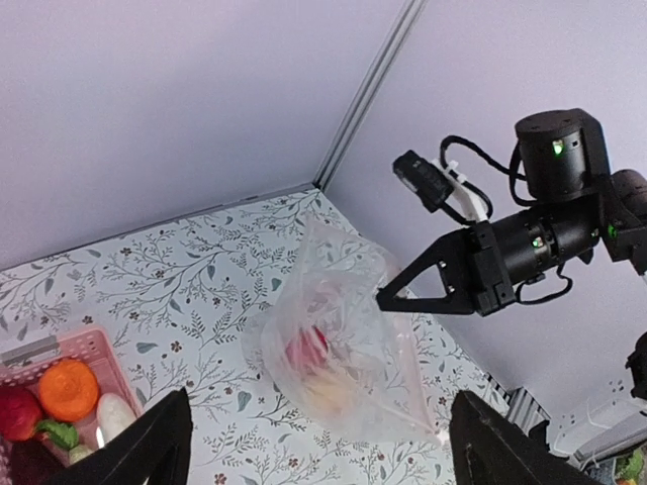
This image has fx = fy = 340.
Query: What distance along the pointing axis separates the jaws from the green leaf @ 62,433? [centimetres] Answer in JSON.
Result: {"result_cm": 8.9}
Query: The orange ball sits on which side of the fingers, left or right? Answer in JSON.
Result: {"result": "left"}
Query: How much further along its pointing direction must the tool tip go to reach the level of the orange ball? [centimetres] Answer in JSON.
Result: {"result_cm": 13.7}
